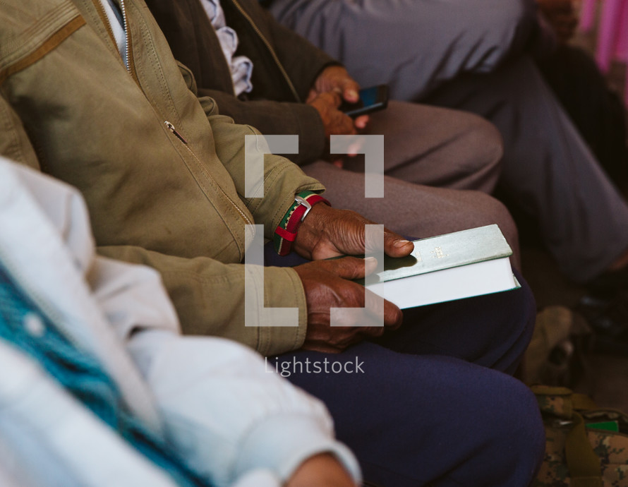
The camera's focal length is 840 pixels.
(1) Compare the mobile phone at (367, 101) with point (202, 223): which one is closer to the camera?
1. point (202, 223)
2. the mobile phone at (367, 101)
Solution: 1
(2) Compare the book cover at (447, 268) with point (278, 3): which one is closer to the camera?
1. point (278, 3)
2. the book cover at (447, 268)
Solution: 2
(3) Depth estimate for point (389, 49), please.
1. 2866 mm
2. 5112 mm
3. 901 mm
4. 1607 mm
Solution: 4
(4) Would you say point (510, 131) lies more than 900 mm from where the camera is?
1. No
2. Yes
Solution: 2
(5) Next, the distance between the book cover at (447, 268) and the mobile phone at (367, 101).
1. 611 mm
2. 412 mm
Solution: 1
